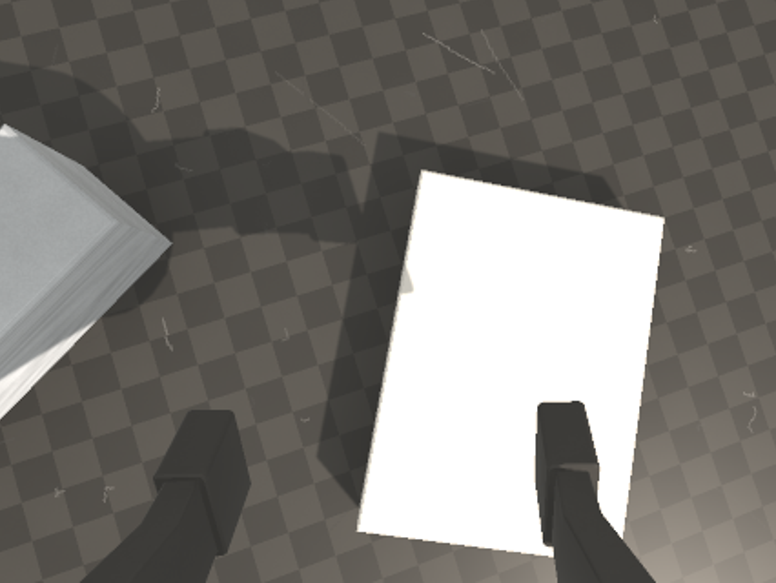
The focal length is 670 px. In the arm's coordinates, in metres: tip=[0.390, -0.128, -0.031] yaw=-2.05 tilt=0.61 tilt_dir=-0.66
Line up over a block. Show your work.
Block: pixel (0, 288)
Going straight down, the gripper lands at: (387, 410)
Offset right in the image ≈ -0.103 m
Offset up in the image ≈ 0.039 m
Image right, in the arm's axes = (cos(yaw), sin(yaw)) = (cos(-2.05), sin(-2.05)) = (-0.461, -0.887)
Image up, in the arm's axes = (-sin(yaw), cos(yaw)) = (0.887, -0.461)
Move = offset right × image right + offset up × image up = -0.103 × (-0.461, -0.887) + 0.039 × (0.887, -0.461) = (0.082, 0.073) m
Target = tip + move = (0.390, -0.128) + (0.082, 0.073) = (0.472, -0.055) m
Distance to move = √(0.082² + 0.073²) = 0.110 m
Already lined up (within 0.02 m)? 0.110 ≥ 0.02, so no
